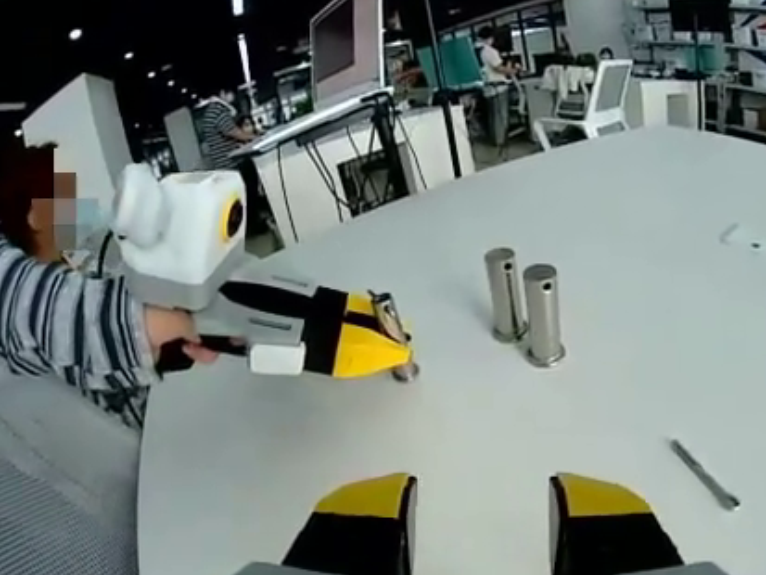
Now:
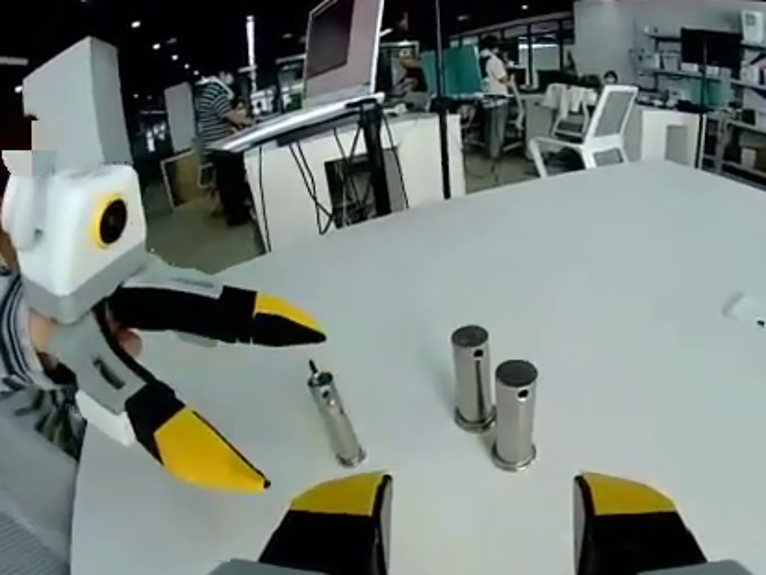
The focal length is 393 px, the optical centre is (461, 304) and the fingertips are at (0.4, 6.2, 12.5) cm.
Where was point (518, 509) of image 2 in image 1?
[549, 406]
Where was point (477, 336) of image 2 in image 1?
[506, 252]
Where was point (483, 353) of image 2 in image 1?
[511, 266]
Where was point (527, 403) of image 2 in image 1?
[552, 297]
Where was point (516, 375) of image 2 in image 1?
[540, 273]
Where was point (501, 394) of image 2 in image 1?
[529, 295]
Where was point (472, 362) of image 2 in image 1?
[503, 276]
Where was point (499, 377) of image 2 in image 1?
[526, 278]
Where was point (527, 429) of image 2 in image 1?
[554, 324]
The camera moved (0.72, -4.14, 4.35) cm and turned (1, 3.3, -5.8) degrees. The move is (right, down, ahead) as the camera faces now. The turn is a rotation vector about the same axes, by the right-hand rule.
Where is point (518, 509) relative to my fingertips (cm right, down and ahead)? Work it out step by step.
Same point in image 1: (549, 406)
Lens distortion: too large to triangulate
Estimated depth: about 18.1 cm
Right of the camera: about 2.9 cm
Down from the camera: about 10.5 cm
Offset = (right, down, depth) - fingertips = (2.9, 10.5, 18.1) - (0.4, 6.2, 12.5) = (2.5, 4.3, 5.6) cm
Is that point where the fingertips would close? no
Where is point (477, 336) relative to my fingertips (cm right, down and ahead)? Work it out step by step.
Same point in image 1: (506, 252)
Lens distortion: small
With the camera's turn undone = (506, 252) rotated by (-1, -3.3, 5.8) degrees = (488, 263)
Shift in y = 263 - 336 = -73 px
Pixels from centre = 263 - 304 = -41 px
Depth = (focal length * move down - pixels from centre * move ahead) / shift = (393 * (-4.14) - (-41) * 4.35) / (-73) = (-1627.02 - (-178.35)) / (-73) = -1448.67 / (-73) = 19.8 cm
Right of the camera = (x - centre x) * depth / focal length = (477 - 461) * 19.8 / 393 = 0.8 cm
Down from the camera = (y - centre y) * depth / focal length = (336 - 304) * 19.8 / 393 = 1.6 cm
Offset = (right, down, depth) - fingertips = (0.8, 1.6, 19.8) - (0.4, 6.2, 12.5) = (0.4, -4.6, 7.3) cm
Is that point where the fingertips would close? no
